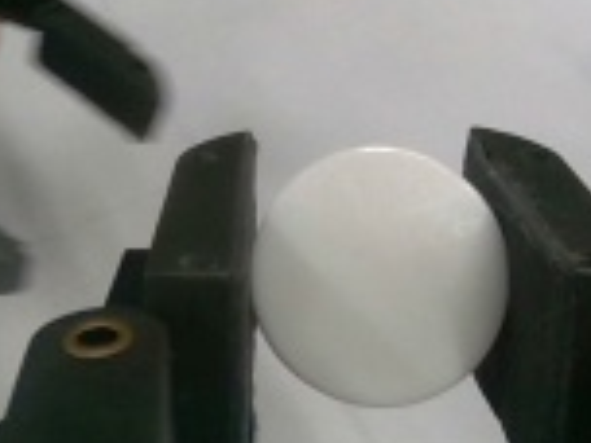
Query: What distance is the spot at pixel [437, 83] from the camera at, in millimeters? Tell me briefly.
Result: Looking through the camera, the spot at pixel [437, 83] is about 327 mm away.
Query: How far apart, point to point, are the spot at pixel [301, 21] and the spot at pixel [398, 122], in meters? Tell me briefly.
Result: Going straight from the spot at pixel [301, 21] to the spot at pixel [398, 122] covers 0.083 m.
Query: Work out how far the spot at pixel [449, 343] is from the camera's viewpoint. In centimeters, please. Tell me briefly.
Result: From the lens, the spot at pixel [449, 343] is about 8.5 cm away.
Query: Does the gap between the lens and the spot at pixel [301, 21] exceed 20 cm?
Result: Yes.
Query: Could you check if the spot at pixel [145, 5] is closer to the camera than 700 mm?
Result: Yes.
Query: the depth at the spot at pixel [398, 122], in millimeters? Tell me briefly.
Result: Seen from the camera, the spot at pixel [398, 122] lies at a depth of 316 mm.
